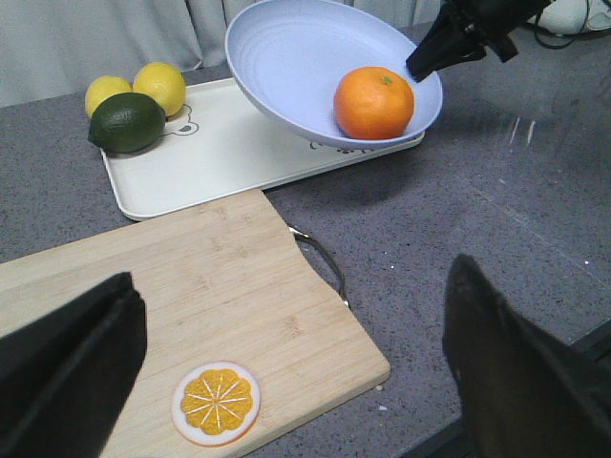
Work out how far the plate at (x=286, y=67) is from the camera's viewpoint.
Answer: 495 millimeters
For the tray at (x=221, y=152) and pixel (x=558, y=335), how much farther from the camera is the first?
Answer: 199 millimeters
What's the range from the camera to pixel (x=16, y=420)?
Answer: 64 millimeters
